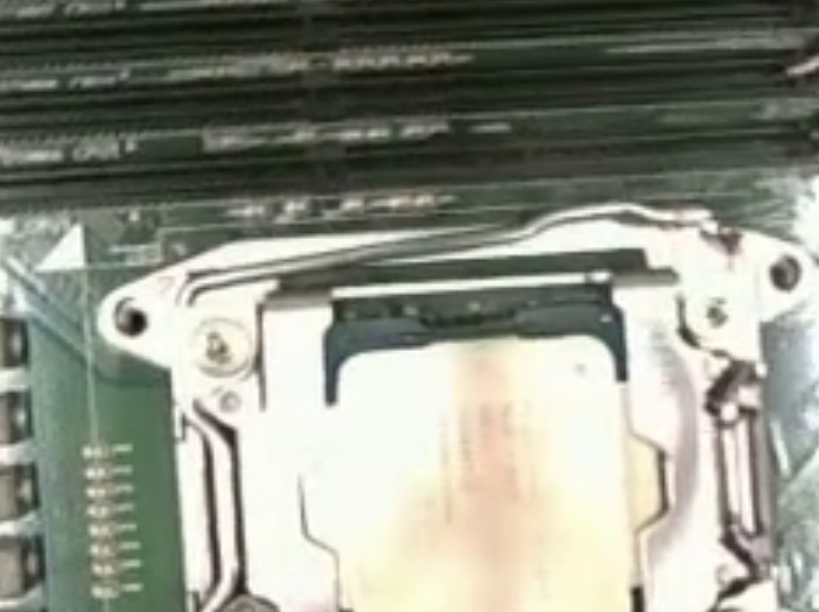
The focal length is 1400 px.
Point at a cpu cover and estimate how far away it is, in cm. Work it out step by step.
Position in the image: (253, 382)
Edges: (179, 512), (769, 470)
Size in pixels = √((769 − 179)² + (512 − 470)²) = 591 px
Actual size ≈ 8.3 cm
Distance = focal length × actual size / size in pixels = 1400 × 8.3 / 591 = 19.7 cm
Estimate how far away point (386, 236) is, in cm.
19.8
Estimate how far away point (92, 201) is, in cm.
19.4
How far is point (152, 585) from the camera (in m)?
0.195
